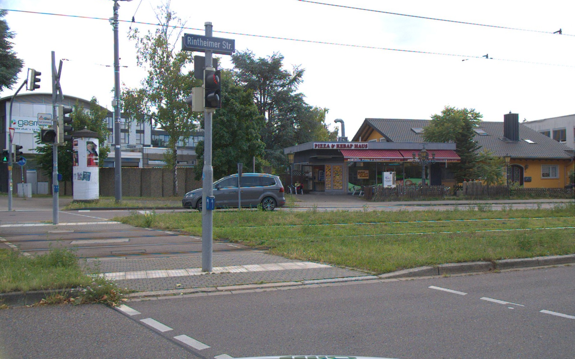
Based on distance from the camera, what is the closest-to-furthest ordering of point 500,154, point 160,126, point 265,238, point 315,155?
point 265,238 → point 160,126 → point 315,155 → point 500,154

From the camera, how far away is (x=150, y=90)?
118 feet

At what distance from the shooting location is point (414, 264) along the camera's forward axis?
24.7 feet

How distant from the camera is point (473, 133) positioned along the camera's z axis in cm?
4178

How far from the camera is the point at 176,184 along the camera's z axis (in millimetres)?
36545

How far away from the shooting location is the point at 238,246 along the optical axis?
10.4 meters

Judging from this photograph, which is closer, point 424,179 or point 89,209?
point 89,209

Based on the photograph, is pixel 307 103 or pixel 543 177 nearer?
pixel 543 177

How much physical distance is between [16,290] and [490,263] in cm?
673

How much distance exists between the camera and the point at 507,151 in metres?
44.8

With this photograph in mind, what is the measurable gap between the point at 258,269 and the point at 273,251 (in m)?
1.82

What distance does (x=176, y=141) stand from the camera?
36.1 meters

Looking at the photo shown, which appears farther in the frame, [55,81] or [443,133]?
[443,133]

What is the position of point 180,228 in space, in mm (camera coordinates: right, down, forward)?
(-3308, 1449, 14271)

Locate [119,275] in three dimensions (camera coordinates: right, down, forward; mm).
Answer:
(-2547, 1399, 7154)

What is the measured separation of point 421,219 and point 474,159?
78.1 ft

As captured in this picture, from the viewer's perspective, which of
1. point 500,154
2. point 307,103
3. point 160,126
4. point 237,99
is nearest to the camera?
point 237,99

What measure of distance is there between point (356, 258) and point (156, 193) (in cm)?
3381

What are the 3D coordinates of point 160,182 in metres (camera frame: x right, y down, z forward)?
(-10.78, 0.42, 39.56)

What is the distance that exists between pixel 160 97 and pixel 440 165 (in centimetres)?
2275

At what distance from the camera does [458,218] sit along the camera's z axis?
17.4 meters

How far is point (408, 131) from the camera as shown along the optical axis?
47.8 meters

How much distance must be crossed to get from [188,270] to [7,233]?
8338mm
